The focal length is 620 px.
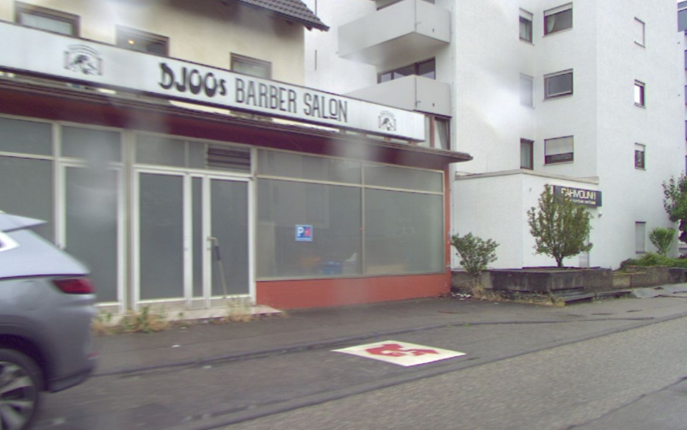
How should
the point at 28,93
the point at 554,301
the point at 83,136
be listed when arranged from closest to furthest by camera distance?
the point at 28,93 → the point at 83,136 → the point at 554,301

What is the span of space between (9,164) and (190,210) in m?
3.03

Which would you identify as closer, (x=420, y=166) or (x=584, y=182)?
(x=420, y=166)

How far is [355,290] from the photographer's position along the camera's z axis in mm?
13115

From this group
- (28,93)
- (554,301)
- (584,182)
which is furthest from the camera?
(584,182)

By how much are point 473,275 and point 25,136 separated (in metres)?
10.6

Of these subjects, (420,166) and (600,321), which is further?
(420,166)

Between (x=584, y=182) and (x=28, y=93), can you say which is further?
(x=584, y=182)

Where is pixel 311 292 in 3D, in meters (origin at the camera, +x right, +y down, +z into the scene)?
(-0.64, 1.47, 12.19)

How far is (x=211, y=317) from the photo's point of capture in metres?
9.51

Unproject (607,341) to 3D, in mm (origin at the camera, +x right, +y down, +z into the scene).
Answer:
(3718, 1753, 9431)

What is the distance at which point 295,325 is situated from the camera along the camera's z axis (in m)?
9.36

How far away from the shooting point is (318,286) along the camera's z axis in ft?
40.4

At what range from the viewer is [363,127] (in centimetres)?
1259

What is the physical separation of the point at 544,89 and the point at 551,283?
16.8 metres

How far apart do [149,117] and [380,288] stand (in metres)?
6.33

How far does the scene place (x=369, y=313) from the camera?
11199 mm

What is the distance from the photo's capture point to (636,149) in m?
29.6

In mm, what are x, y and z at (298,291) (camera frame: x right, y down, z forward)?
(-888, 1431, 11916)

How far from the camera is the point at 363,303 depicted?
42.0ft

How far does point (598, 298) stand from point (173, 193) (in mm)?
9981

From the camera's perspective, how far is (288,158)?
11.9 meters

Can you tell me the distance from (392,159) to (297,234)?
326 cm
